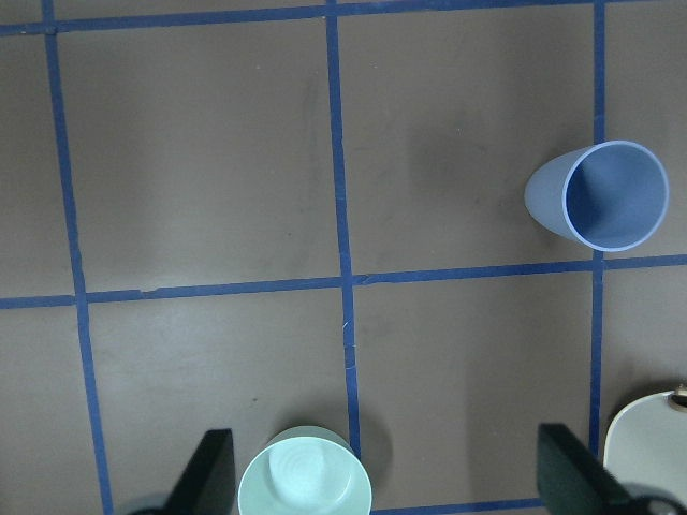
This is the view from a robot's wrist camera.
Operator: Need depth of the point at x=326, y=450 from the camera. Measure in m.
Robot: Around 0.479 metres
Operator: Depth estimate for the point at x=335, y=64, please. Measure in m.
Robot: Around 0.432 metres
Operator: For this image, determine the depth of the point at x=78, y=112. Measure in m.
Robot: Around 0.430 metres
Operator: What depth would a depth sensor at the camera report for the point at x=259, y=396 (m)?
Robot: Around 0.472 metres
